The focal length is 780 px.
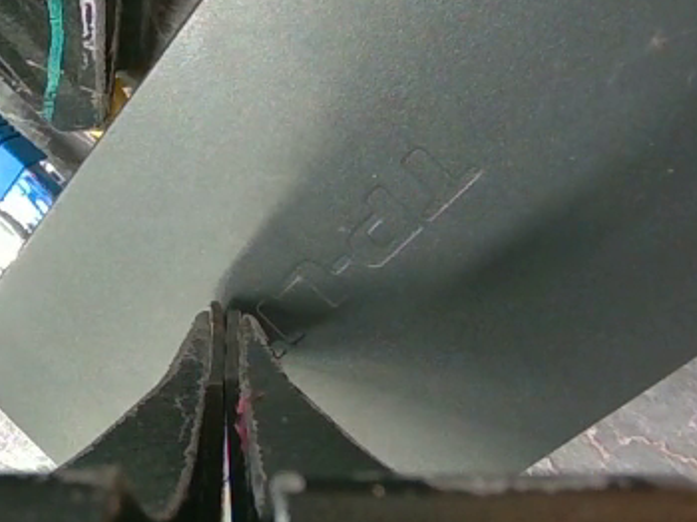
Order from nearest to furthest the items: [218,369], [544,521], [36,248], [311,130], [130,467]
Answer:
[544,521] < [130,467] < [218,369] < [311,130] < [36,248]

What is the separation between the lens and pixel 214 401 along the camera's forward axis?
0.329ft

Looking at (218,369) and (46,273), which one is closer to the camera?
(218,369)

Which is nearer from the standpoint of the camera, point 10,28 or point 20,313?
point 10,28

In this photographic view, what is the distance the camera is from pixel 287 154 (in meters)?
0.136

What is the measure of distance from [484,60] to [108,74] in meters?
0.065

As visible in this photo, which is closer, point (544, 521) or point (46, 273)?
point (544, 521)

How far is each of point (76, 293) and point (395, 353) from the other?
0.220 ft

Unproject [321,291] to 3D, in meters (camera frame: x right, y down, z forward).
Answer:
(-0.005, 0.006, 0.144)

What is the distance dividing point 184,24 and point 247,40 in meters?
0.012

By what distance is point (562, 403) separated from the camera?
14.0 centimetres

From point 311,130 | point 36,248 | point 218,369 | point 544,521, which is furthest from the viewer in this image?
point 36,248

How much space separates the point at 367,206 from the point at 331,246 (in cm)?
1.0

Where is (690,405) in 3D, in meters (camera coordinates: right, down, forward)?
(0.066, 0.028, 0.163)

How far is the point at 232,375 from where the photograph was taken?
111mm

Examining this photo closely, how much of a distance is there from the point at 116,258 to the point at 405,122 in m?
0.064

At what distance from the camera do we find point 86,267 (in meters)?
0.155

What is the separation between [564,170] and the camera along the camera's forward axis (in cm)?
12.6

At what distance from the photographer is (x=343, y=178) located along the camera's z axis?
0.135m

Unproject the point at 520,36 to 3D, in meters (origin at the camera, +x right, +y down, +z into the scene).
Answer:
(0.026, -0.034, 0.120)

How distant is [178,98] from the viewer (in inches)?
5.39

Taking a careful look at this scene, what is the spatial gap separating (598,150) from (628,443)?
73 mm

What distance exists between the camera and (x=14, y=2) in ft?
0.386
